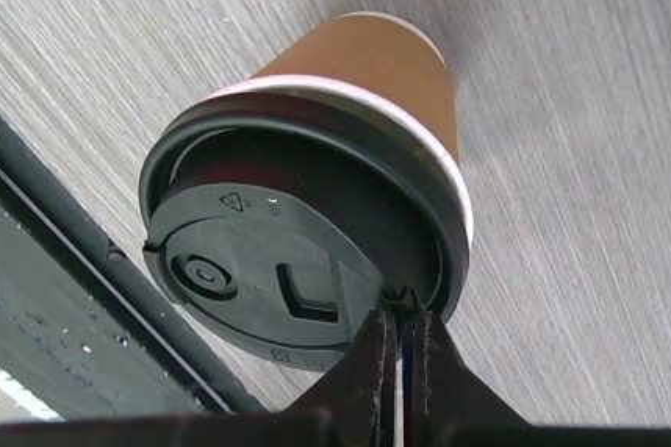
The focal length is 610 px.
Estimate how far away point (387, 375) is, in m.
0.10
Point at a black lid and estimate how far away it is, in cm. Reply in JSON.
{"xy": [285, 232], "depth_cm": 14.2}
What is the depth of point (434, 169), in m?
0.15
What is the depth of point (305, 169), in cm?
13.7
